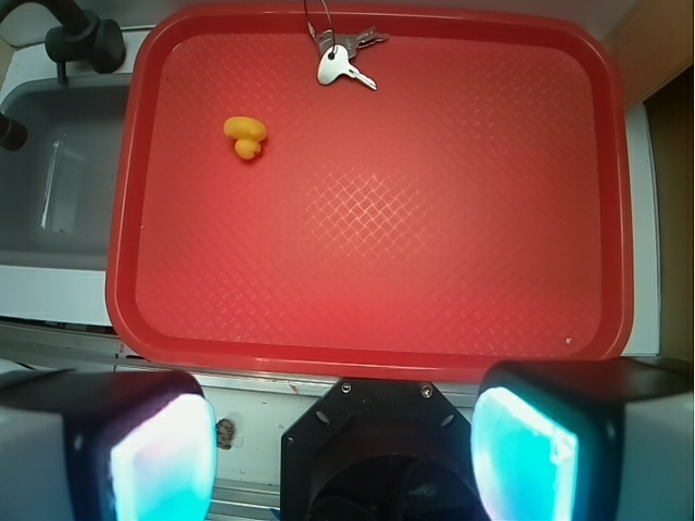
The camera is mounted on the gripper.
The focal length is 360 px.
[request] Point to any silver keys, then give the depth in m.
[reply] column 342, row 60, 0.30 meters
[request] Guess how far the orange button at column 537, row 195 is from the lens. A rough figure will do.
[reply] I can't spot any orange button.
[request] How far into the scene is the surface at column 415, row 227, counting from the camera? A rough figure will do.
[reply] About 0.29 meters.
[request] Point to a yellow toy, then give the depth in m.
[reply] column 245, row 137, 0.29 meters
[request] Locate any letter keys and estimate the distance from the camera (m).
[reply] The camera can't see the letter keys from here.
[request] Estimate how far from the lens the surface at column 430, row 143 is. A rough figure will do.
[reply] The camera is 0.30 meters from the surface at column 430, row 143.
